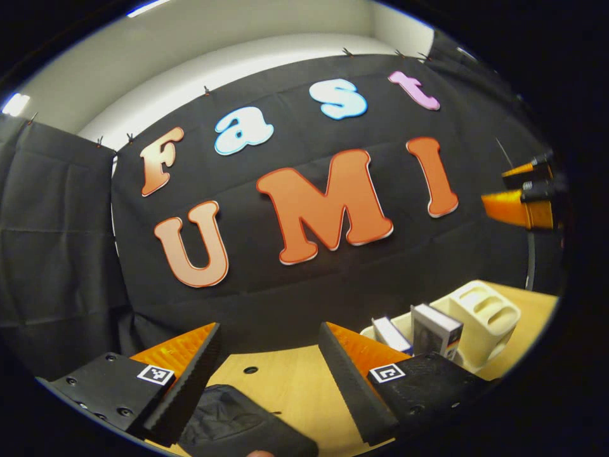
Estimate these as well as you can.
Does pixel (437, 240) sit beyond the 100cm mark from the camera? No.
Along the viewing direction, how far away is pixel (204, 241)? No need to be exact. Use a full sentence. The z-distance from the camera to pixel (204, 241) is 69cm.
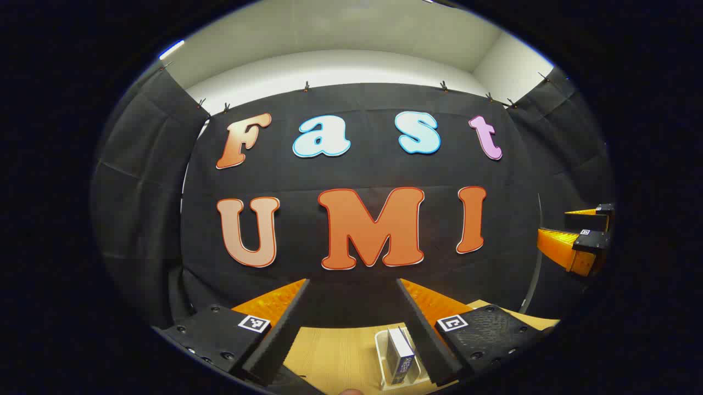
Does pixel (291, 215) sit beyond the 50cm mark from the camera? Yes.
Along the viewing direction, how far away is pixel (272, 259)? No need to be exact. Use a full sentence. The z-distance from the camera to pixel (272, 259) is 62cm.
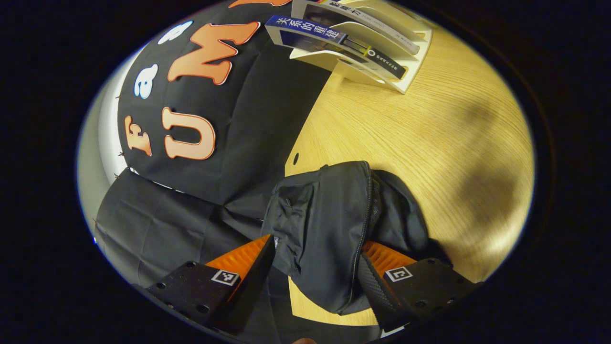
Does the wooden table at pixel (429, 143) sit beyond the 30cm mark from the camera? No.
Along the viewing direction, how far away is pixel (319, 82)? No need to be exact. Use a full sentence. The z-distance from the camera to pixel (319, 82) is 56cm.
